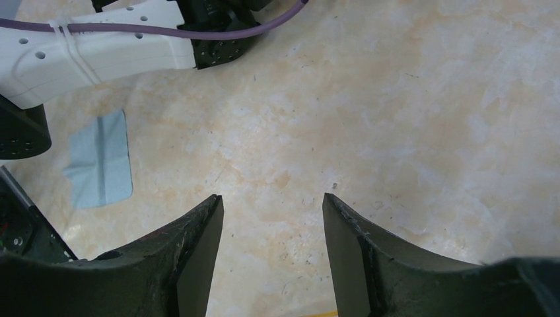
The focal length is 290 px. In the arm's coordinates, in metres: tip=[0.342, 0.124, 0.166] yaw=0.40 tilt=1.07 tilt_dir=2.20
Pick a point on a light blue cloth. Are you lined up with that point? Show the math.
Light blue cloth: at (98, 171)
Spot straight below the gripper: (331, 203)
Gap right in the image ≈ -0.353 m
Gap up in the image ≈ 0.045 m
Image right, in the arm's axes = (cos(yaw), sin(yaw)) = (cos(0.40), sin(0.40)) = (0.921, 0.389)
Image up, in the arm's axes = (-sin(yaw), cos(yaw)) = (-0.389, 0.921)
Move = gap right × image right + gap up × image up = -0.353 × (0.921, 0.389) + 0.045 × (-0.389, 0.921) = (-0.343, -0.096) m
New position = tip + move = (0.342, 0.124) + (-0.343, -0.096) = (-0.001, 0.028) m
Distance to move = √((-0.343)² + (-0.096)²) = 0.356 m
Lined up (within 0.02 m)? 0.356 ≥ 0.02, so no
